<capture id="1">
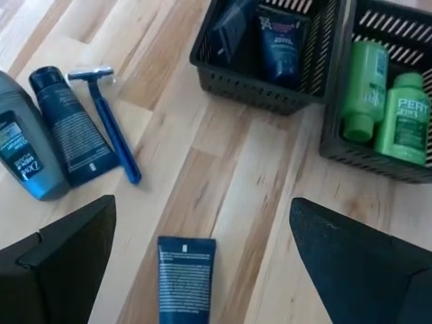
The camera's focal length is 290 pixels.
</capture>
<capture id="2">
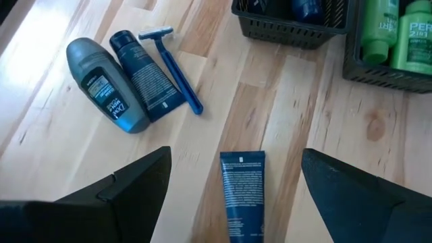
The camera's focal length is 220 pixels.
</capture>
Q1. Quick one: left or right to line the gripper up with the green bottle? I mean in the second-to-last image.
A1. Right.

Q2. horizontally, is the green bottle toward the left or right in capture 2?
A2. Right.

